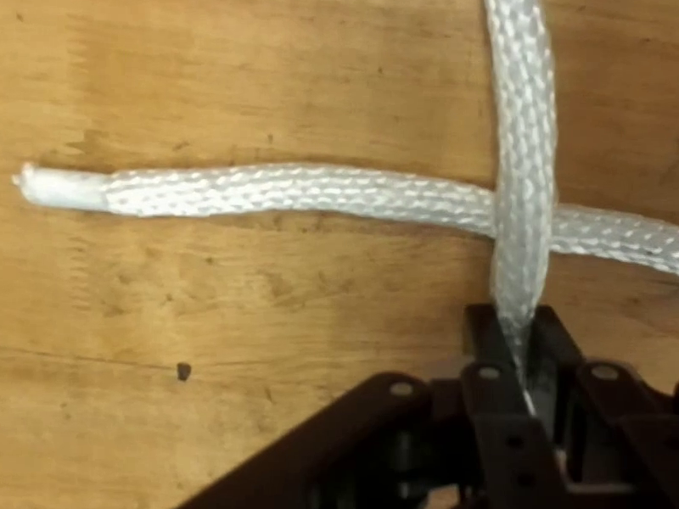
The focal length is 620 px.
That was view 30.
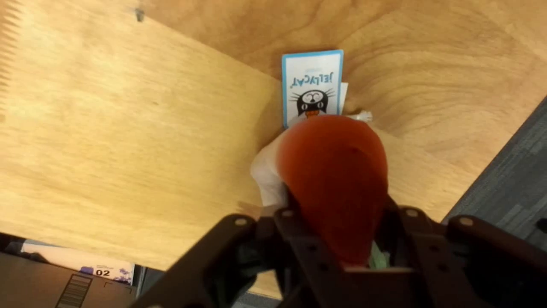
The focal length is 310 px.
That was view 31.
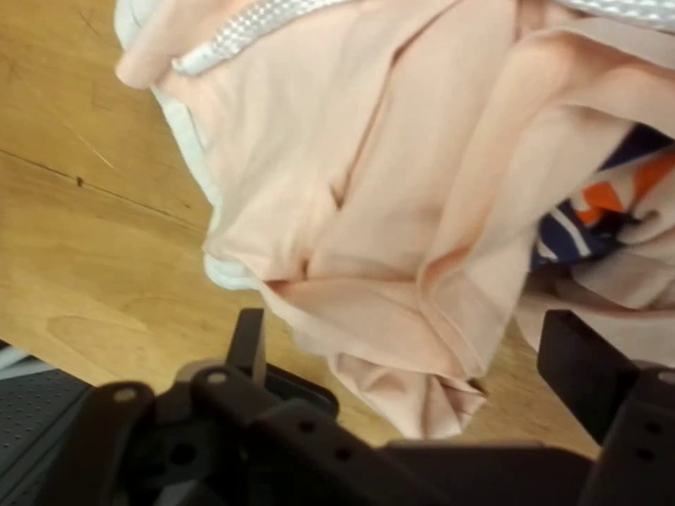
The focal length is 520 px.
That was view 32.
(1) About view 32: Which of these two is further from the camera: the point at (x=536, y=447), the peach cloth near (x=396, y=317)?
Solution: peach cloth near (x=396, y=317)
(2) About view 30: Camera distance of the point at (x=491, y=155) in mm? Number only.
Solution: 171
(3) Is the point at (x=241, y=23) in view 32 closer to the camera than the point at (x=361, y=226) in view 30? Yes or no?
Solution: No
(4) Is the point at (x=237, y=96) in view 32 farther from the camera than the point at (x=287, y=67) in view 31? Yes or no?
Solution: Yes
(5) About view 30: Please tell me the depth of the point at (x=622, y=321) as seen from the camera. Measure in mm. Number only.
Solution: 177
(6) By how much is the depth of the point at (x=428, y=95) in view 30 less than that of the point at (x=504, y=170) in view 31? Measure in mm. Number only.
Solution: 1191
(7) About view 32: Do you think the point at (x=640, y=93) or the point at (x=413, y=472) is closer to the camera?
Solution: point at (x=413, y=472)
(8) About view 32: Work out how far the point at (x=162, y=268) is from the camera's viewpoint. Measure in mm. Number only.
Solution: 317
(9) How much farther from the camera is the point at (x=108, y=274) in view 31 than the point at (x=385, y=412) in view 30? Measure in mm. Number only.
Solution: 510
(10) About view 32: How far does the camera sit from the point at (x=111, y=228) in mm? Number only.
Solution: 320
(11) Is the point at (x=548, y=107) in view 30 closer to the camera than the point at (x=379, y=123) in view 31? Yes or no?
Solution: Yes
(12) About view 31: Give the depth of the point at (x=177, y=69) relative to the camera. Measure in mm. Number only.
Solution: 156
